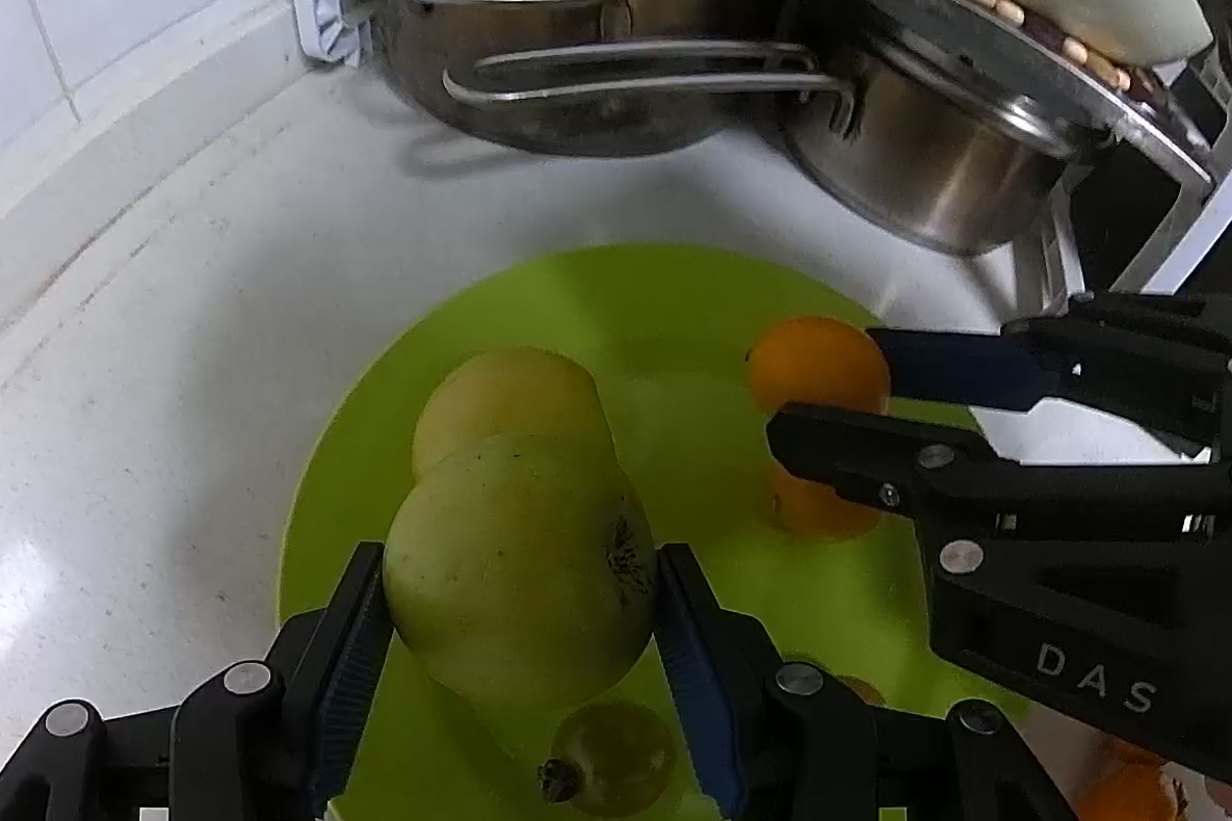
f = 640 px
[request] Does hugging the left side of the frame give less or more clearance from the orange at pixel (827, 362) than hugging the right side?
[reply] More.
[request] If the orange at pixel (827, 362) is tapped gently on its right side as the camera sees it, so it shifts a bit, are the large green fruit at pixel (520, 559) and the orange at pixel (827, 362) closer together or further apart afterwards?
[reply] Closer together.
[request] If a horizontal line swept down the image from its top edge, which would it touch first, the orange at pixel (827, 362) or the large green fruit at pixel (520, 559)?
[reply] The orange.
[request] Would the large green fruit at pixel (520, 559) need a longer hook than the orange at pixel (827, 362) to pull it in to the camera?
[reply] No.
